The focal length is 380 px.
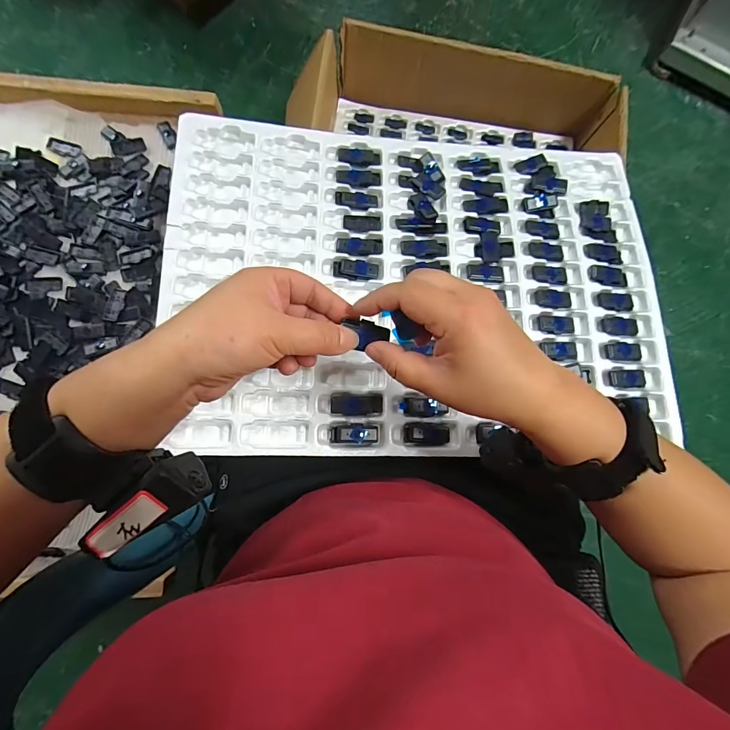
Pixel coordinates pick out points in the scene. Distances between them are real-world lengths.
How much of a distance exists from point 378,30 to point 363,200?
1.692 ft

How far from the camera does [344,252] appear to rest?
0.40 meters

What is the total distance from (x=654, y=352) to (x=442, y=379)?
0.30 metres

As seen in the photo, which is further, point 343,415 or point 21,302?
point 21,302

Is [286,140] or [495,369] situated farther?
[286,140]

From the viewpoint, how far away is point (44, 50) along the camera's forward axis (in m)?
0.95

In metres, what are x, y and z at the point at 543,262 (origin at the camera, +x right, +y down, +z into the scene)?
(0.189, -0.108, 0.405)

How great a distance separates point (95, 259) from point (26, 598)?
0.38m

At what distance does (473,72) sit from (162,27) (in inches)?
31.78

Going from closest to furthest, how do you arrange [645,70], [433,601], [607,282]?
[433,601] → [607,282] → [645,70]

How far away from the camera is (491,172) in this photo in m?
0.44

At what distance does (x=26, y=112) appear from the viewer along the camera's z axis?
0.49 metres

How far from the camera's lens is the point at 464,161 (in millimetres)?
440

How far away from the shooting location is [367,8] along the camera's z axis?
104.8 cm

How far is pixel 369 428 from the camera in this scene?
1.195 ft

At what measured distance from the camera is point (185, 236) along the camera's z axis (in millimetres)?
378

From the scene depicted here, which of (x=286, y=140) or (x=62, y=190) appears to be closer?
(x=286, y=140)

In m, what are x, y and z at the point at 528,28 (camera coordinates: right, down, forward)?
(0.440, -0.908, 1.031)

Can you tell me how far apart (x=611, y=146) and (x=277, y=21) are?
35.45 inches

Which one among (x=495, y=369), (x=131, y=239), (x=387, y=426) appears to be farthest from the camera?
(x=131, y=239)

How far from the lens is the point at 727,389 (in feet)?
2.82

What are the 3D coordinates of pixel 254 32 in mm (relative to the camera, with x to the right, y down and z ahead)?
(-287, -864, 995)

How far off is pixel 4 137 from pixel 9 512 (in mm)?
542
